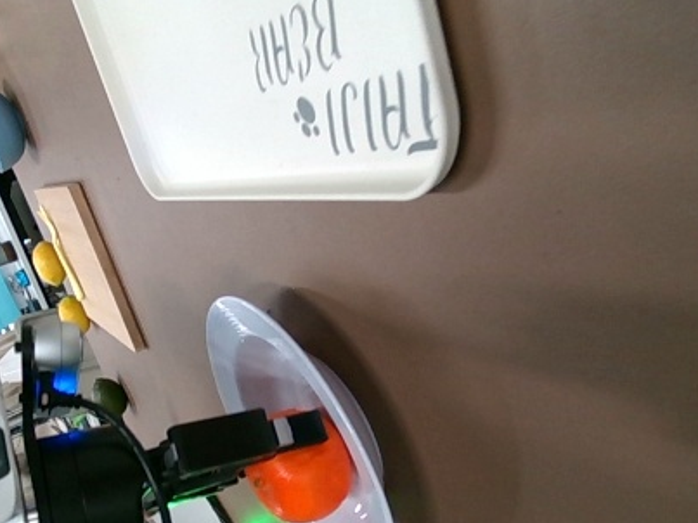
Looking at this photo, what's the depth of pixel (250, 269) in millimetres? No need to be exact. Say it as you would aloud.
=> Four hundred sixty-four millimetres.
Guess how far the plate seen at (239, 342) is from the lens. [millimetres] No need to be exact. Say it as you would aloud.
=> Four hundred fifty-two millimetres.
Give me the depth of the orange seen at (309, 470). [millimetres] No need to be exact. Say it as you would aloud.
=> Four hundred three millimetres.
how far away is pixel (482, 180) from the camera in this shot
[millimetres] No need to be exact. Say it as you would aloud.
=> Two hundred fifty millimetres.
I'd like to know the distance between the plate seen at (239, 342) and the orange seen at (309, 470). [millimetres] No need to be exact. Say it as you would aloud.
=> One hundred one millimetres.
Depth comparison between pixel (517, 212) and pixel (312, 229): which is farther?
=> Pixel (312, 229).
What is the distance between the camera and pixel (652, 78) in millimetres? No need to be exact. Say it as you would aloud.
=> One hundred eighty-six millimetres.
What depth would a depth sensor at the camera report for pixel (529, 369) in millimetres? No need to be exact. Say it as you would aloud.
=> Two hundred sixty-six millimetres.
